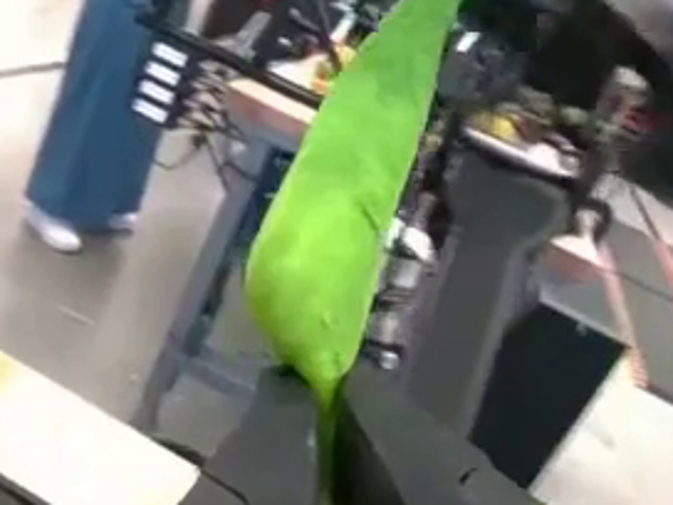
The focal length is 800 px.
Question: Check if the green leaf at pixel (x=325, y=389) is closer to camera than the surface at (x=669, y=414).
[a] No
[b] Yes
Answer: b

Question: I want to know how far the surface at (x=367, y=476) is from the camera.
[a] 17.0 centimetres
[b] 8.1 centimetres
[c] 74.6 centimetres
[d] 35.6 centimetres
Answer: b

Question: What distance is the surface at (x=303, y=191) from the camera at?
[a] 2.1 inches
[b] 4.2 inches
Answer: b

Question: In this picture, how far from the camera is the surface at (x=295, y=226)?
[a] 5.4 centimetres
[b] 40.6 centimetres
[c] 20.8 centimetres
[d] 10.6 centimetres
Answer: d

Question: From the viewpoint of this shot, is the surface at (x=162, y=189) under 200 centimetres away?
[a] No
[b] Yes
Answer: a

